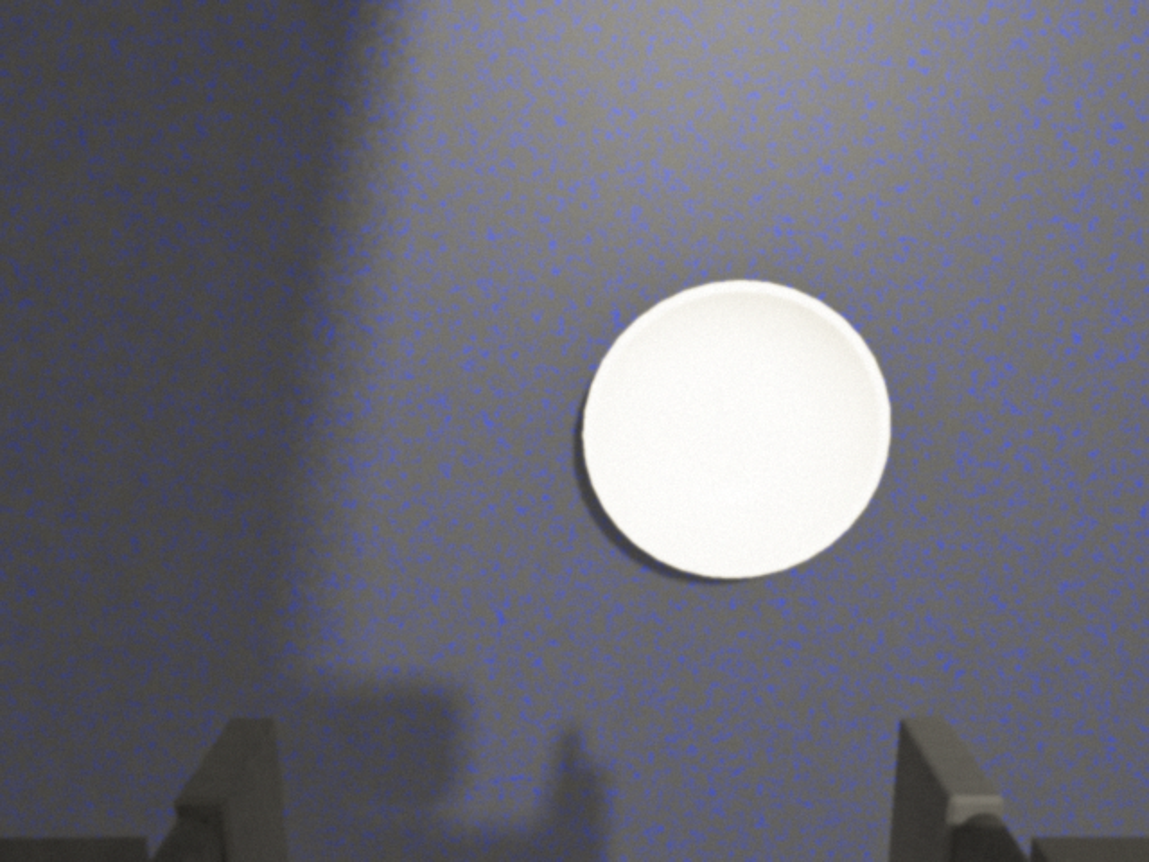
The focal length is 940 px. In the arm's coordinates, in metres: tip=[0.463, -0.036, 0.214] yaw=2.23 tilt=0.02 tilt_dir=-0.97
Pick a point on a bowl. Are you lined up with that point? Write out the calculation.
Bowl: at (736, 430)
Where the gripper would land: (597, 390)
Error right in the picture ≈ 0.054 m
Error up in the picture ≈ -0.020 m
Picture right, in the arm's axes = (cos(yaw), sin(yaw)) = (cos(2.23), sin(2.23)) = (-0.612, 0.790)
Picture up, in the arm's axes = (-sin(yaw), cos(yaw)) = (-0.790, -0.612)
Move = error right · picture right + error up · picture up = 0.054 · (-0.612, 0.790) + (-0.020) · (-0.790, -0.612) = (-0.017, 0.055) m
Goal = tip + move = (0.463, -0.036) + (-0.017, 0.055) = (0.446, 0.019) m
Distance to move = √((-0.017)² + 0.055²) = 0.058 m
Lined up (within 0.02 m)? 0.058 ≥ 0.02, so no
